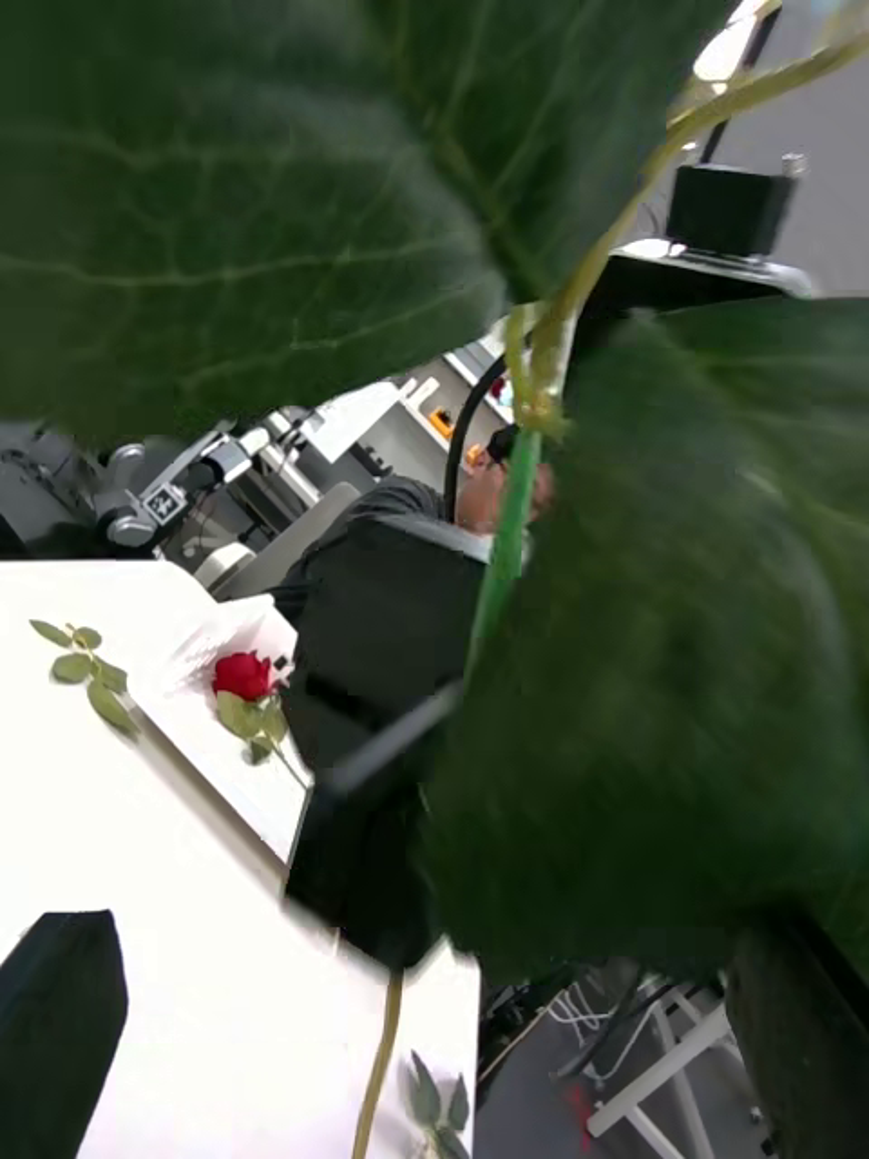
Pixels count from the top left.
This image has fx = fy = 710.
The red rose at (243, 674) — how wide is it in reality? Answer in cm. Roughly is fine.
6 cm
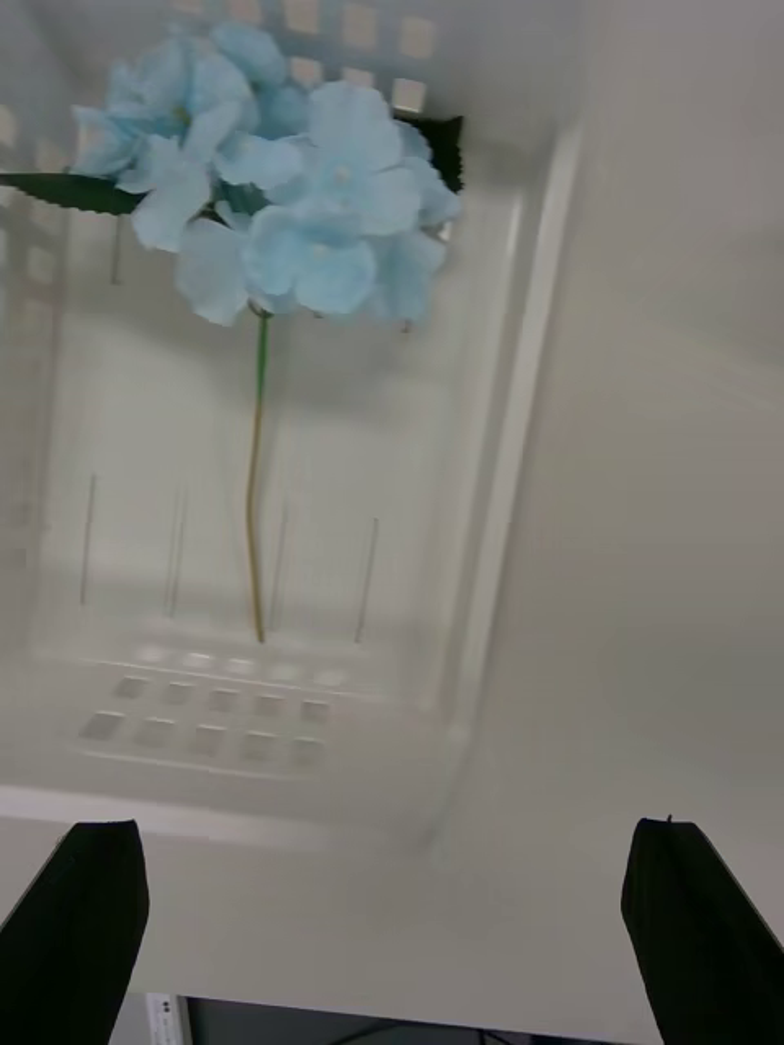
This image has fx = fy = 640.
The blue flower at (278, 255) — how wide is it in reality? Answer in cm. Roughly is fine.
3 cm
